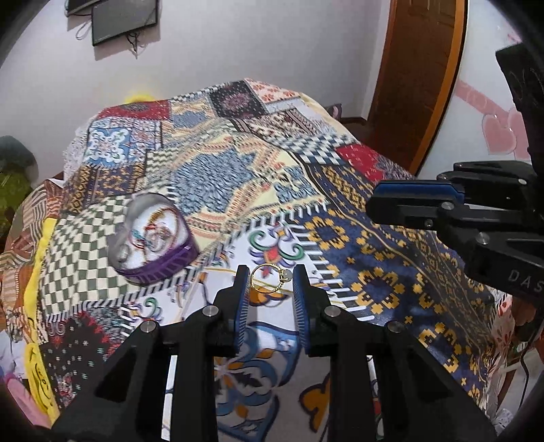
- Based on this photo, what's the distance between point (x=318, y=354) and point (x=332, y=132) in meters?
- 0.535 meters.
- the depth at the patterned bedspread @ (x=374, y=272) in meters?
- 0.152 meters.
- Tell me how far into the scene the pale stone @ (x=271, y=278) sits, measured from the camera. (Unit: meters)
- 0.155 meters.
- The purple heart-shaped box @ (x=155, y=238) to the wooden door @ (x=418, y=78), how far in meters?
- 2.008 meters.
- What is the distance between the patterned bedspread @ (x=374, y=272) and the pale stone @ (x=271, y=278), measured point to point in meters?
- 0.084 meters.
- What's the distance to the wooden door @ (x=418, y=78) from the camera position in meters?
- 1.114 meters.
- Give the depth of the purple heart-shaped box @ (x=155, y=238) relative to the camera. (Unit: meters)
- 0.188 meters.
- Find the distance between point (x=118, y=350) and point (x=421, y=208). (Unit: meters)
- 0.143 meters.
